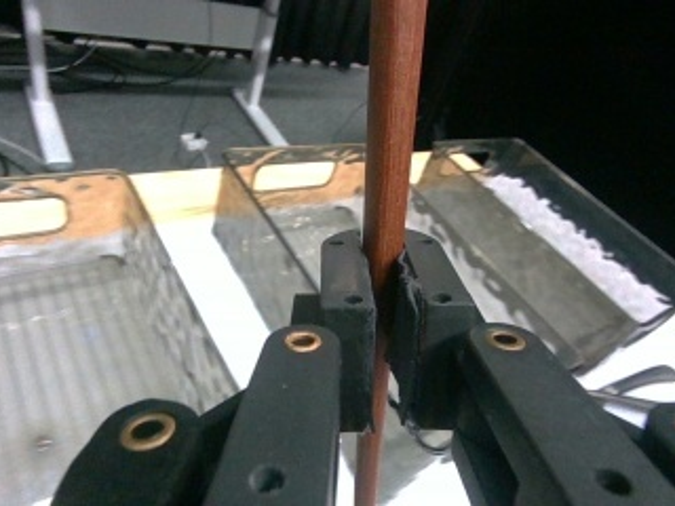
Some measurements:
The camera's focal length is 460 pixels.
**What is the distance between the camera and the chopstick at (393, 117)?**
approximately 8.2 centimetres

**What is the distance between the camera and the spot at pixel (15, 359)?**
approximately 25.9 centimetres

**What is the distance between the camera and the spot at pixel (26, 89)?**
approximately 149.9 centimetres

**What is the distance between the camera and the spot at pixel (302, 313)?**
approximately 8.7 centimetres

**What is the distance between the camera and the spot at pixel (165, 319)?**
approximately 27.7 centimetres

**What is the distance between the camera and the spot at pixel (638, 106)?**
approximately 108.3 centimetres

